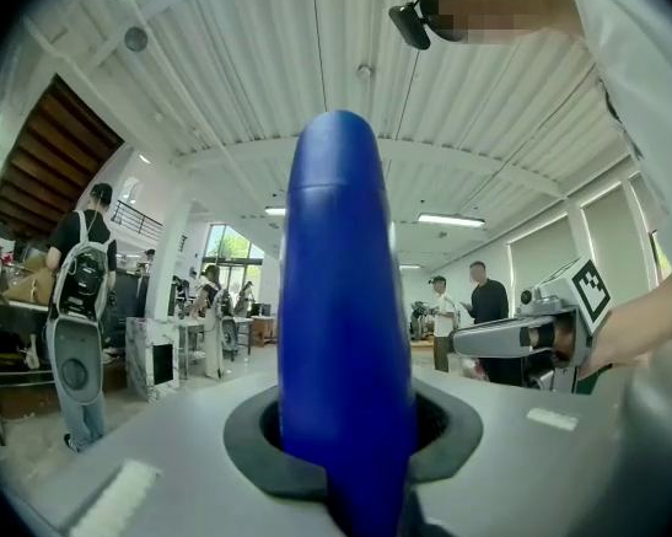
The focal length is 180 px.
Range to point (381,149) (meters)? Answer in a sentence. From the viewpoint of this photo, point (381,149) is 1.70 meters away.
In this image, is point (280,141) over 0.8 meters away from the camera? Yes or no? yes
Find the real distance, not the image one, between point (209,376) and point (403,124). In meters, please. Answer in a sentence. Between point (209,376) and point (403,124), the distance is 3.95 meters.
Judge whether point (209,376) lies more than 5.2 meters away from the camera. Yes or no? no
At what distance from the camera does point (456,365) appear (meters)? Answer in a sentence. Point (456,365) lies at roughly 3.11 meters from the camera.
How far from the camera would you say point (403,124) is (meters)? Answer in a sentence. The distance between the lens and point (403,124) is 1.48 meters.
Which has the larger depth value, point (186,250) or point (414,288)? Answer in a sentence. Looking at point (186,250) and point (414,288), the one further back is point (186,250).
